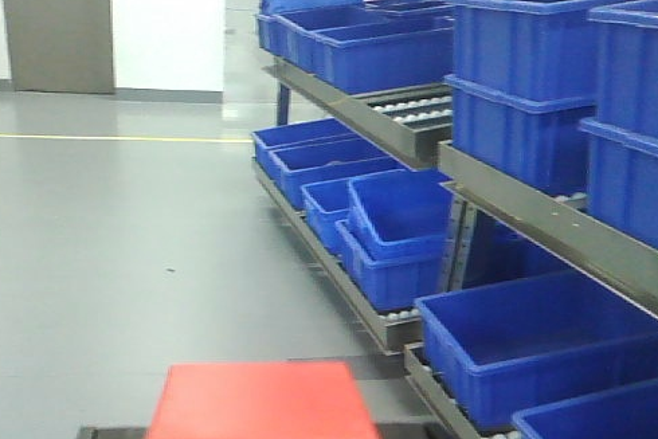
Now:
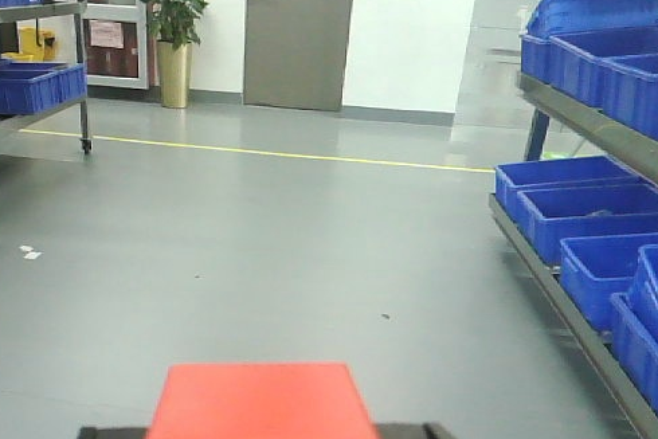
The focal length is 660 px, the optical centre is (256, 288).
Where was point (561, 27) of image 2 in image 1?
[284, 6]
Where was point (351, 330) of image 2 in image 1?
[138, 286]
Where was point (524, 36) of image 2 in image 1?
[258, 16]
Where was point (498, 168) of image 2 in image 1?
[254, 134]
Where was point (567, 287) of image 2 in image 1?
[311, 225]
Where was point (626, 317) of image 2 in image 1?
[346, 237]
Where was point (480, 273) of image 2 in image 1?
[250, 226]
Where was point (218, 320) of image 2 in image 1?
[9, 293]
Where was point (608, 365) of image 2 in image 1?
[341, 279]
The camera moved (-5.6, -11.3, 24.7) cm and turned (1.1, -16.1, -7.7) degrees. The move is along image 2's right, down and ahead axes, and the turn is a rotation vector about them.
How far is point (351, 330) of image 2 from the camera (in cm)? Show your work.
Match in image 1: (138, 286)
Lens distortion: small
Corrected for the turn = (138, 286) rotated by (-1.1, 16.1, 7.7) degrees = (325, 295)
Parallax in y = 295 − 330 = -35 px
Pixels from centre = 295 − 288 = 7 px
Depth = (focal length × move down − pixels from centre × move ahead) / parallax = (660 × (-11.3) − 7 × 24.7) / (-35) = (-7458 − 172.9) / (-35) = -7630.9 / (-35) = 218.0 cm
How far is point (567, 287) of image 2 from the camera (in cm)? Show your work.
Match in image 1: (311, 225)
Lens distortion: small
Corrected for the turn = (311, 225) rotated by (-1.1, 16.1, 7.7) degrees = (515, 255)
Parallax in x = 515 − 567 = -52 px
Pixels from centre = 515 − 256 = 259 px
Depth = (focal length × move right − pixels from centre × move ahead) / parallax = (660 × (-5.6) − 259 × 24.7) / (-52) = (-3696 − 6397.3) / (-52) = -10093.3 / (-52) = 194.1 cm
